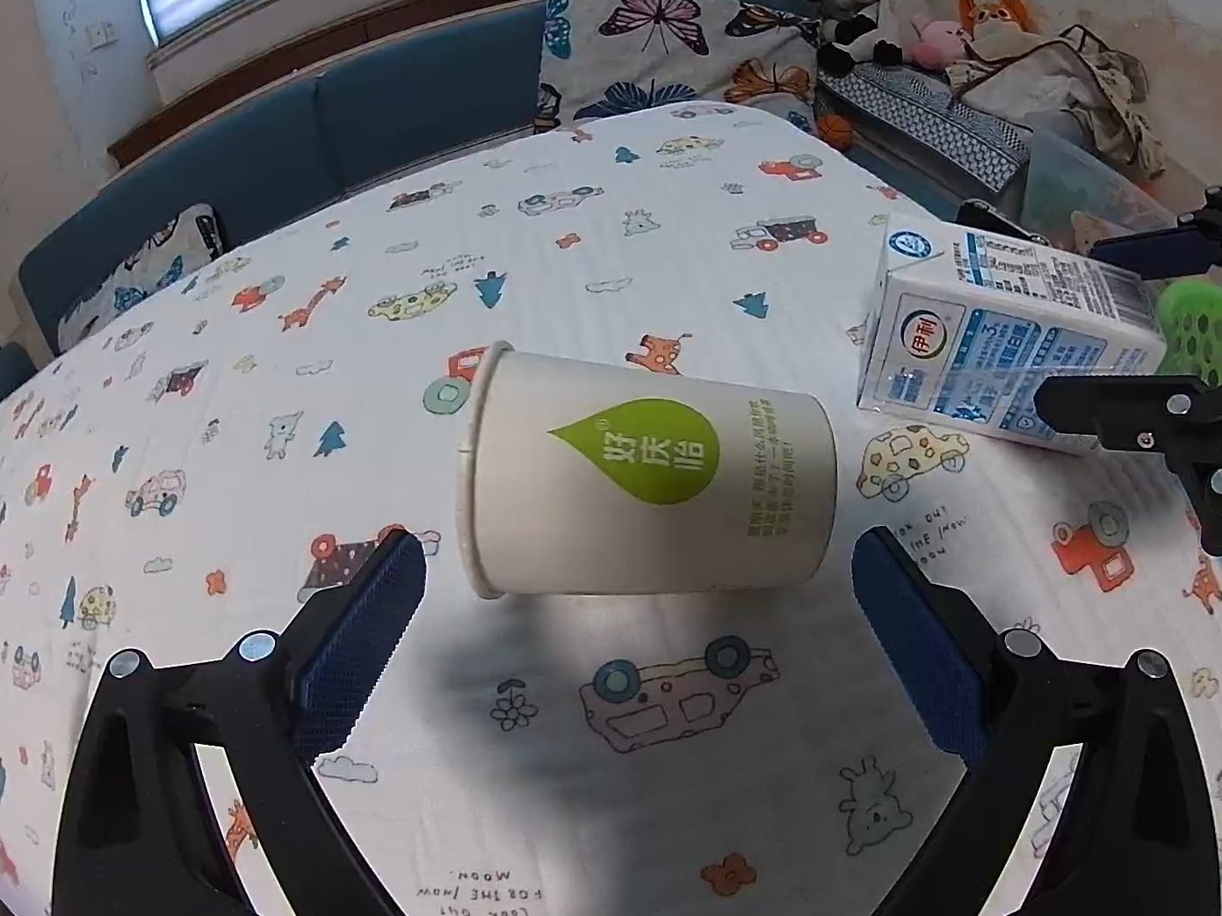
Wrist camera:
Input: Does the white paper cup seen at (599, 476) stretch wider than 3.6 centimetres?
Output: Yes.
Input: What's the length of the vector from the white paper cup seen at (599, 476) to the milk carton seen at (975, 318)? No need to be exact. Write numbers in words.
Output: Twelve centimetres.
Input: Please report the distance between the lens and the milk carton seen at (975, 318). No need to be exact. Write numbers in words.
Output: Fourteen centimetres.
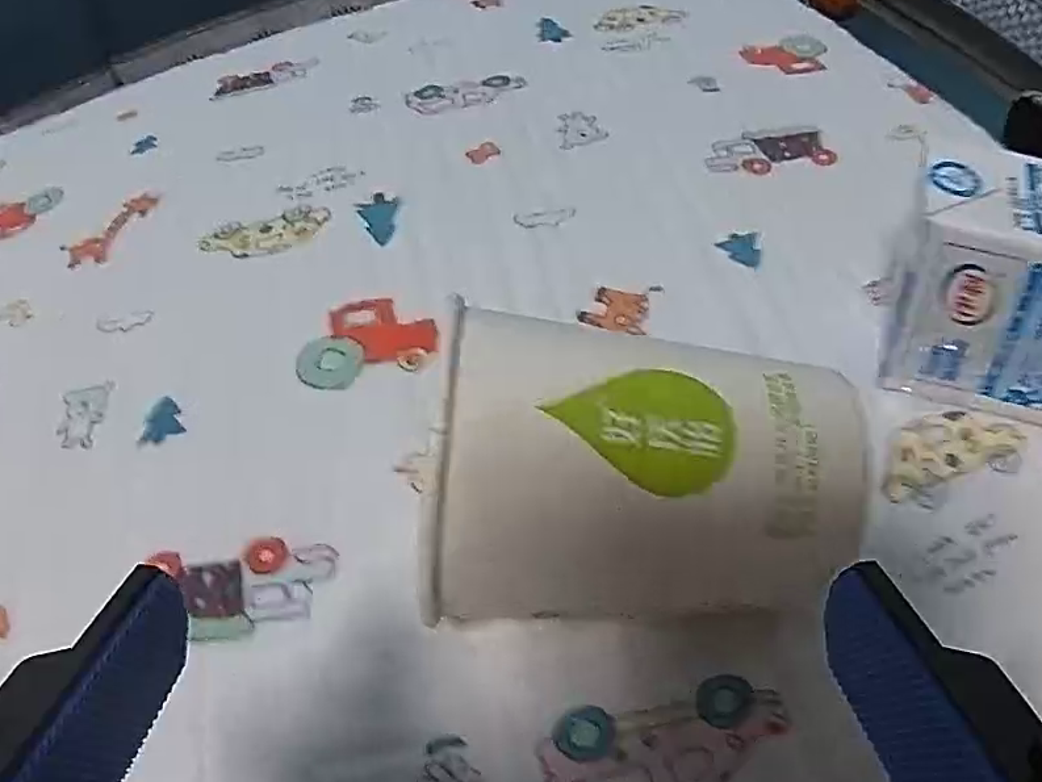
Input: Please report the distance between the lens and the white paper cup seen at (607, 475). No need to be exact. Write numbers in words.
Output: Thirteen centimetres.
